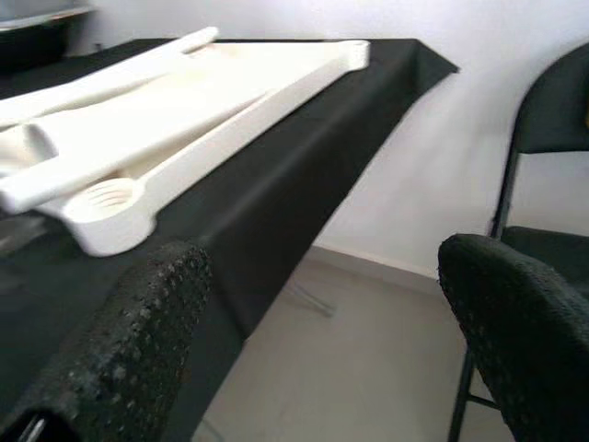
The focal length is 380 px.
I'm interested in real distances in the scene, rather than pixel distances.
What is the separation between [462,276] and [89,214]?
24.7 centimetres

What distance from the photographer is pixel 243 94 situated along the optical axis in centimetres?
39.0

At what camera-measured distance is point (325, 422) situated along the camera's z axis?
2.700ft

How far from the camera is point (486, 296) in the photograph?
0.079 m

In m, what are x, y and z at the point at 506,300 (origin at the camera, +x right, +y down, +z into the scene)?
(0.040, 0.015, 0.072)

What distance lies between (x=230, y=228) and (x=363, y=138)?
0.255 m

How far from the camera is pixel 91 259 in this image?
267 millimetres

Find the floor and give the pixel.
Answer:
[349,368]

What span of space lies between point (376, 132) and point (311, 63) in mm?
127

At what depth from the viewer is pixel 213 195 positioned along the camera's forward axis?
0.321 meters

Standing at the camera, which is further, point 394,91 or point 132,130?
point 394,91

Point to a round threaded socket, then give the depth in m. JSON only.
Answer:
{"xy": [103, 199], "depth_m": 0.270}

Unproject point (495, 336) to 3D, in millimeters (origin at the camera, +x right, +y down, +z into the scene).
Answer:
(39, 23, 75)

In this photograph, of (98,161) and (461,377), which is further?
(461,377)

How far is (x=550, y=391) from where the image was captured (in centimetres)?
6.1

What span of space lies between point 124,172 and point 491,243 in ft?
0.943

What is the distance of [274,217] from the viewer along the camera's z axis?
0.346 m

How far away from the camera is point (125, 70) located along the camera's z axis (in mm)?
524

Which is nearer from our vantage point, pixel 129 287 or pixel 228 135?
pixel 129 287
